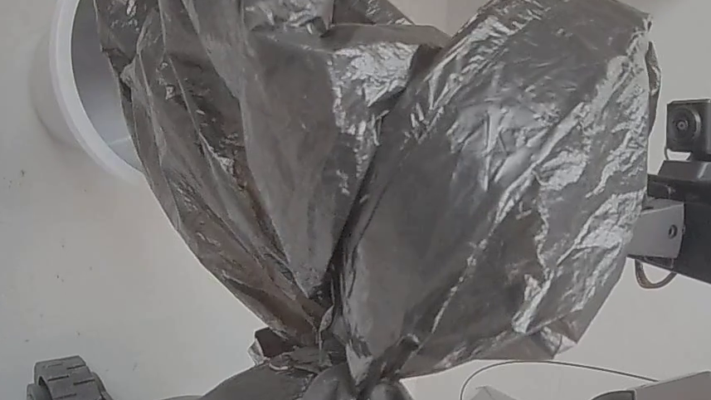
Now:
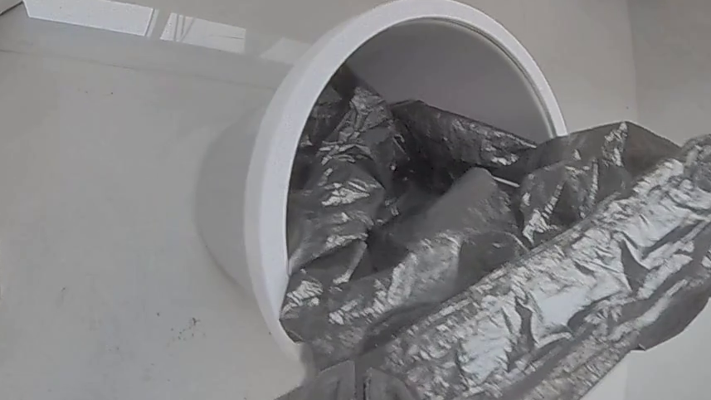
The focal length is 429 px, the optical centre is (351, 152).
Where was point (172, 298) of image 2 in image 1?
[6, 151]
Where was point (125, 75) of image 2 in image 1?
out of view
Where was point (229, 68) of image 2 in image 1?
out of view
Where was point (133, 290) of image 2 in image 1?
out of view
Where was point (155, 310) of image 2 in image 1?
out of view
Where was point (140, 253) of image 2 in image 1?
out of view
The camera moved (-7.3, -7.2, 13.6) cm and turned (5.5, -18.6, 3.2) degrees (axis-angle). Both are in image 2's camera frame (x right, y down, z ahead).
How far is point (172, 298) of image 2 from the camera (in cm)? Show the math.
Match in image 1: (6, 151)
Lens distortion: too large to triangulate
Estimated depth ≈ 36.4 cm
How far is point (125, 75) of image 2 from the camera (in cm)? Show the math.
Match in image 1: out of view, so can't triangulate
Estimated depth ≈ 35.6 cm
